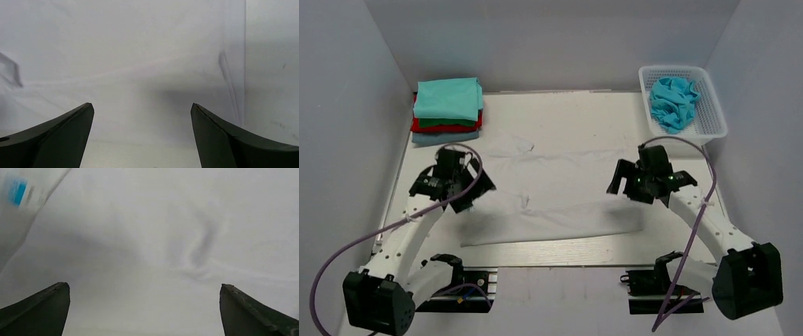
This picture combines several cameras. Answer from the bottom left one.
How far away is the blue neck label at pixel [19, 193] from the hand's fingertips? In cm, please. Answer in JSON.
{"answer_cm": 13.4}
